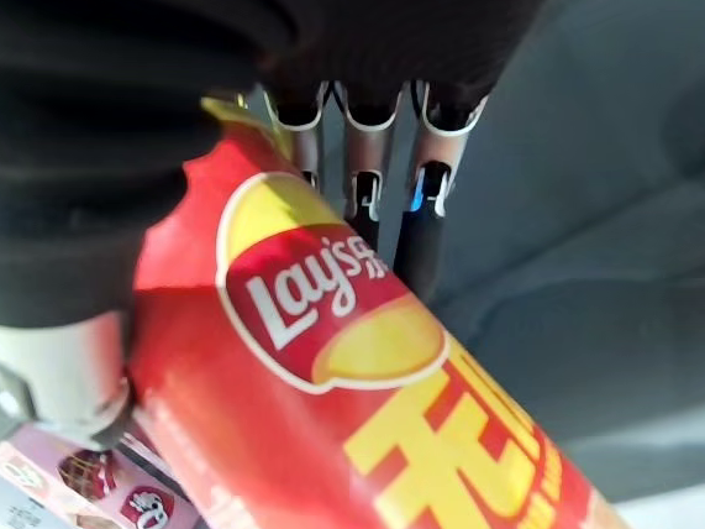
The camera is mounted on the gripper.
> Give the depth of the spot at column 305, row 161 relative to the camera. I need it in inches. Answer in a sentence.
The spot at column 305, row 161 is at a depth of 5.2 inches.
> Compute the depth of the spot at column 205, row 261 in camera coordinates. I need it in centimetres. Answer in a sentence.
The spot at column 205, row 261 is at a depth of 8.3 centimetres.
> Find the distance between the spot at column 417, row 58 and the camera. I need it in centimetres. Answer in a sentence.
Along the camera's viewing axis, the spot at column 417, row 58 is 6.9 centimetres out.
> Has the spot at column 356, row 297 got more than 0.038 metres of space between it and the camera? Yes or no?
Yes.
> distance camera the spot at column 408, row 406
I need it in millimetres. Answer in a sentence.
The spot at column 408, row 406 has a depth from the camera of 79 millimetres.
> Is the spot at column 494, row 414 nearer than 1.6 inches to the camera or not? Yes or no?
No.
